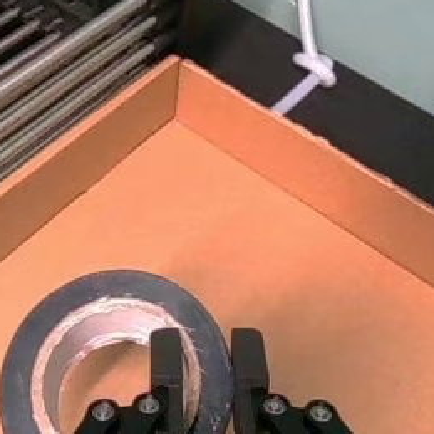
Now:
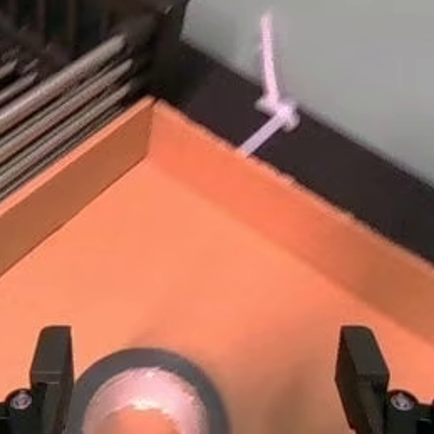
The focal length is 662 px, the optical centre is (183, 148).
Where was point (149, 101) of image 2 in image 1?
[174, 60]
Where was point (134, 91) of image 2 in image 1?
[160, 49]
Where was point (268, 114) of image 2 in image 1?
[306, 70]
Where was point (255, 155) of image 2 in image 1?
[289, 115]
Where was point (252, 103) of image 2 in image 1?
[289, 57]
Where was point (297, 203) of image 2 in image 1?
[334, 166]
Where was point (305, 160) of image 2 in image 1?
[344, 120]
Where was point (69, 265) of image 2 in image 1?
[94, 231]
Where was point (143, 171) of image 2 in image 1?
[172, 133]
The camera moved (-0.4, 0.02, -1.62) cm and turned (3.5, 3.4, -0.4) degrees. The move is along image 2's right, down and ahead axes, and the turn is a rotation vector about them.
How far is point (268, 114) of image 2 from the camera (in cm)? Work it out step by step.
Match in image 1: (306, 70)
Lens distortion: small
Without the rotation = (306, 70) rotated by (-3.5, -3.4, 0.4) degrees = (266, 112)
Shift in x = 266 − 268 = -2 px, too small to triangulate
Estimated depth ≈ 38.9 cm
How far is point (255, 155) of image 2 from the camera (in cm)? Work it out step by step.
Match in image 1: (289, 115)
Lens distortion: small
Without the rotation = (289, 115) rotated by (-3.5, -3.4, 0.4) degrees = (249, 156)
Shift in x = 249 − 255 = -6 px, too small to triangulate
Estimated depth ≈ 36.5 cm
